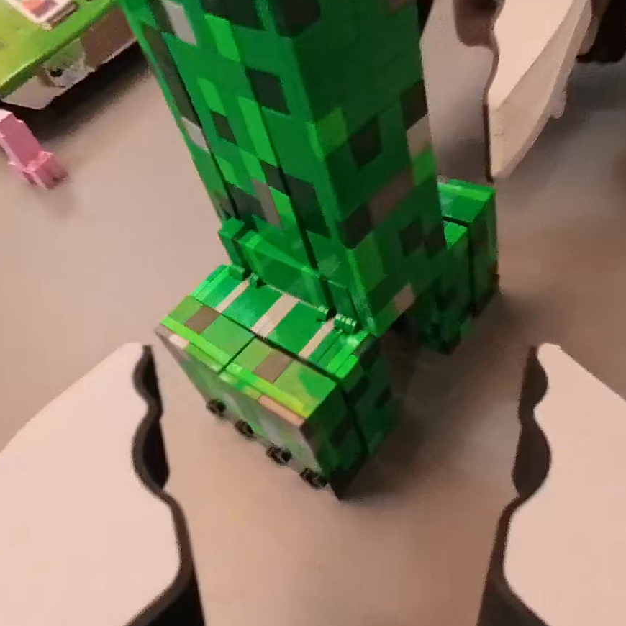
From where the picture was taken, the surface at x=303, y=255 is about 0.16 m away.
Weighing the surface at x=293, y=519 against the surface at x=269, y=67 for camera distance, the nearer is the surface at x=269, y=67.
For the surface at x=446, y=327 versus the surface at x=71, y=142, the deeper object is the surface at x=71, y=142.
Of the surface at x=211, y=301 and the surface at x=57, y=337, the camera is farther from the surface at x=57, y=337.
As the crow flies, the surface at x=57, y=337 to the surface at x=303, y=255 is 0.16 m.
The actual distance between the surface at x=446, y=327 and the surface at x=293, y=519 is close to 0.08 m.
